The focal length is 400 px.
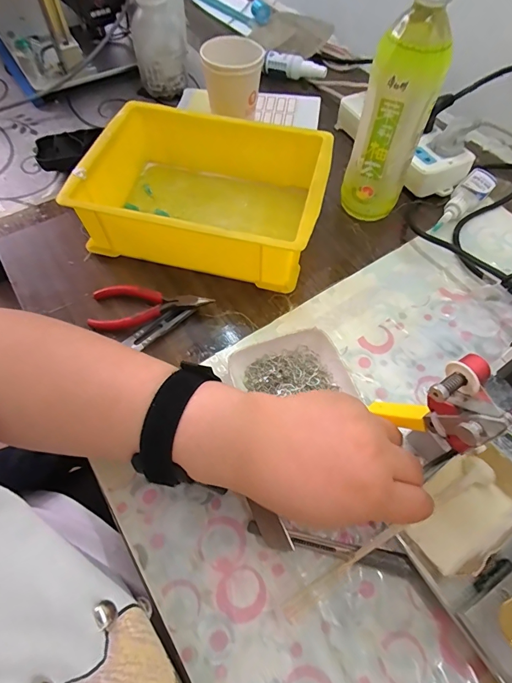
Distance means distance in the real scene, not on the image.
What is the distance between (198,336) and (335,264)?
171mm

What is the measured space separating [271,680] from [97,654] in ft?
0.447

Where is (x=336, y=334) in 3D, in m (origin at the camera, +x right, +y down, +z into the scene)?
(0.079, -0.007, 0.389)

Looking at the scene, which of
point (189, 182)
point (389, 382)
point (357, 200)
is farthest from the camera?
point (189, 182)

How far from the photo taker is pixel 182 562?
28.5cm

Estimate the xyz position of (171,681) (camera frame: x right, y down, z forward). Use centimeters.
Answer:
(-4.6, 18.5, 21.6)

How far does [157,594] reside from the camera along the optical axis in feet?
0.901

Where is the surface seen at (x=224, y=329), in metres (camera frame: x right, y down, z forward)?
(-0.030, -0.012, 0.388)

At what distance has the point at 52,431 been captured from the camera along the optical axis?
0.273 m

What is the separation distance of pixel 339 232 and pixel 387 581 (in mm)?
344

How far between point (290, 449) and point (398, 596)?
6.11 inches

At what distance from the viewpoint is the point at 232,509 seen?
30.6cm

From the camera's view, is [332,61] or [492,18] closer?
[492,18]

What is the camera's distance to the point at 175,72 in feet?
1.817

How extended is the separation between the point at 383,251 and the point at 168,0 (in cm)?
42.9

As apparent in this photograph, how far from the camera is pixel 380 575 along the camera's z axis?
0.943ft

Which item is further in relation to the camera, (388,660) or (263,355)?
(263,355)

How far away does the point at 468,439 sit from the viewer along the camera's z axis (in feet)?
0.651

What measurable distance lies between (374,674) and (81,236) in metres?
0.473

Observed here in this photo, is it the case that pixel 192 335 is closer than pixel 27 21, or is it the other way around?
pixel 192 335

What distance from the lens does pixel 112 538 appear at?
352 millimetres

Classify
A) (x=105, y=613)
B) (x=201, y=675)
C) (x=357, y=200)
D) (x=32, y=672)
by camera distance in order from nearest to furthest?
(x=32, y=672) < (x=105, y=613) < (x=201, y=675) < (x=357, y=200)

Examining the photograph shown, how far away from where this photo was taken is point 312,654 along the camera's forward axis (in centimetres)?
26.3
